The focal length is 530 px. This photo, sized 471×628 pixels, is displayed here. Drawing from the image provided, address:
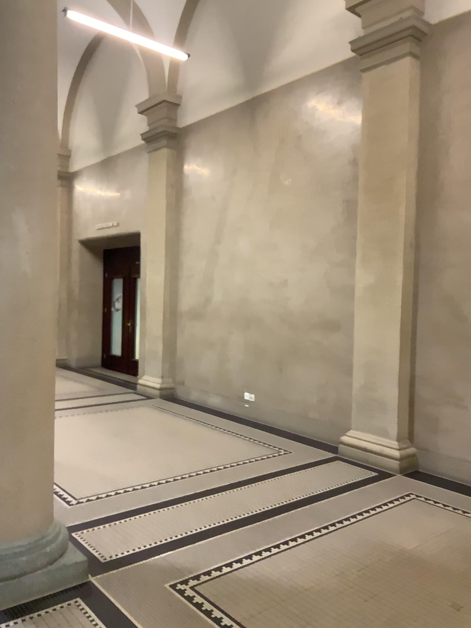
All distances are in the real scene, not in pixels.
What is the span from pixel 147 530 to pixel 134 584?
0.64 meters

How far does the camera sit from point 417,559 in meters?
3.26

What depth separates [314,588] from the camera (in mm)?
2910

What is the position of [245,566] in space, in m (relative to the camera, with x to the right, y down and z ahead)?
(0.06, 1.54, 3.12)

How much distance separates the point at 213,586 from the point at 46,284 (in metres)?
1.90

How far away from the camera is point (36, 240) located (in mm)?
2820

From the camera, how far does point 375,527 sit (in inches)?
146

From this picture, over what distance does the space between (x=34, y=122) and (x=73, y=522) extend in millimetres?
2599

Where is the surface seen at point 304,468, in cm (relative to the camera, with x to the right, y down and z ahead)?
(66, 152, 496)

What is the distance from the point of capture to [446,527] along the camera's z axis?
3.75 metres

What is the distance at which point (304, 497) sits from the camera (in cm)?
420

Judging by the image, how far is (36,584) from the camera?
9.14ft

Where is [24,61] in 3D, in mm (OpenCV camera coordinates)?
(-1098, -1285, 2758)

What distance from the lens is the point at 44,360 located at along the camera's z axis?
9.50 feet

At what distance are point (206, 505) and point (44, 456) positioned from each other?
4.97 feet

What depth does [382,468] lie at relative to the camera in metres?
4.99
